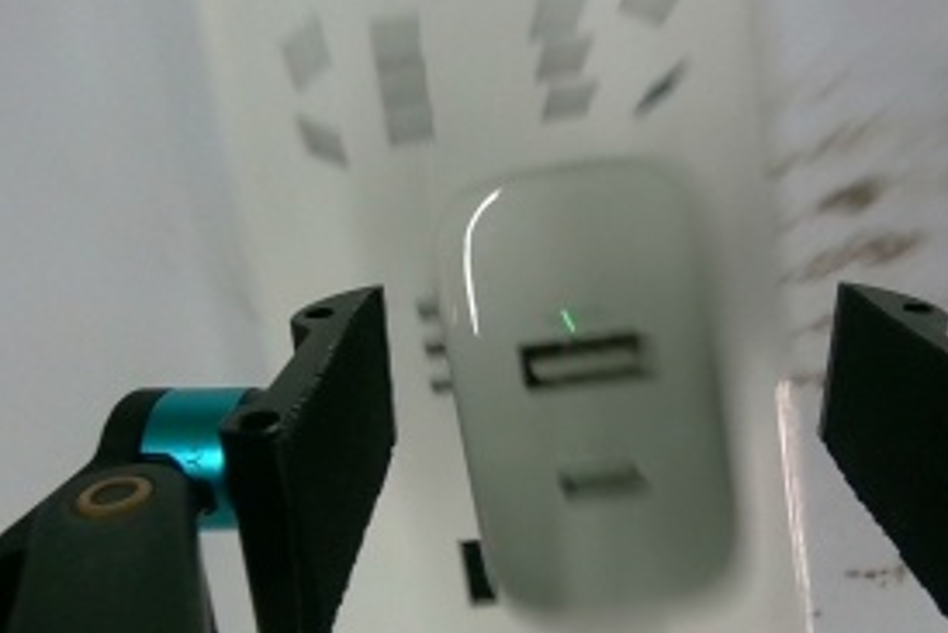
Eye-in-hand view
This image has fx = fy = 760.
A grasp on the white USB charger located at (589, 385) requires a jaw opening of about 4.3 cm.
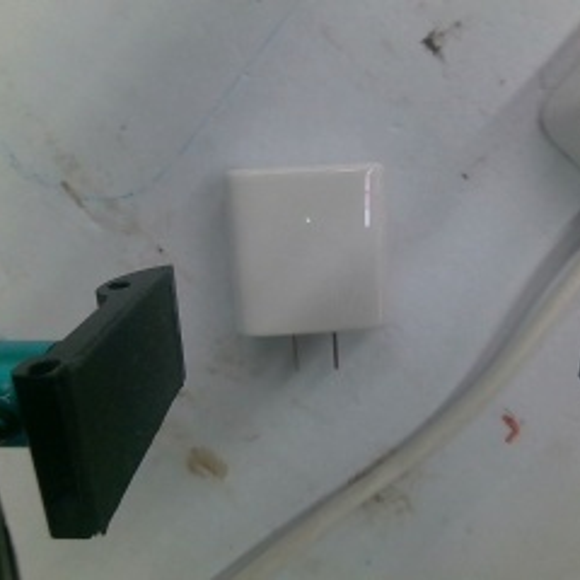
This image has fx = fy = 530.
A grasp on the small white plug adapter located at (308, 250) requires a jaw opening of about 4.3 cm.
